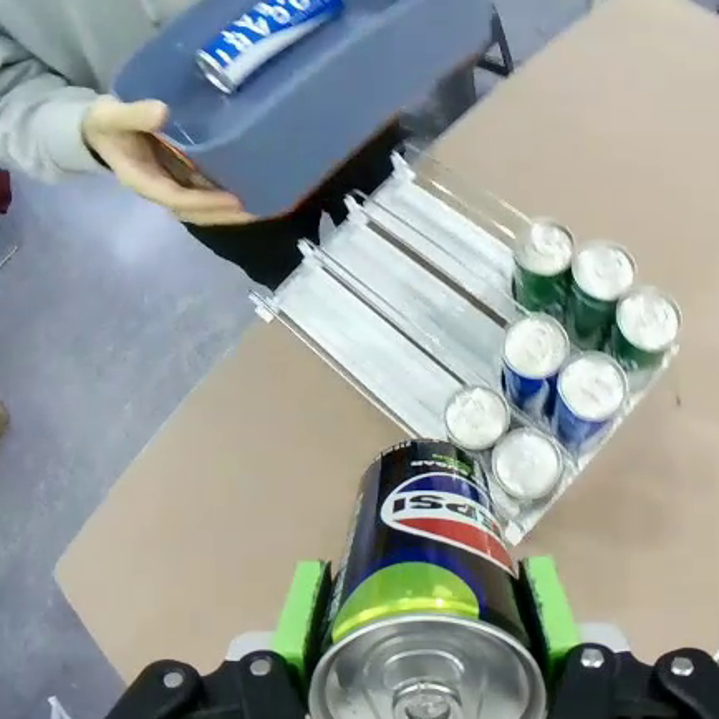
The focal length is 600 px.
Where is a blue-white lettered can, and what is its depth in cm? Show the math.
Pixel: (537, 343)
Endpoints: (504, 355), (557, 370)
Size in pixels = sqrt((557 - 504)^2 + (370 - 355)^2) = 55 px
Real size ≈ 4.1 cm
Distance = focal length * real size / size in pixels = 600 * 4.1 / 55 = 44.7 cm
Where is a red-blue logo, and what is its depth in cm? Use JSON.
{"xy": [438, 506], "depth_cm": 14.6}
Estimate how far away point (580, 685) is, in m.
0.09
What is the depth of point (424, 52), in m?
0.40
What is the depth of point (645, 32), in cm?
69.6
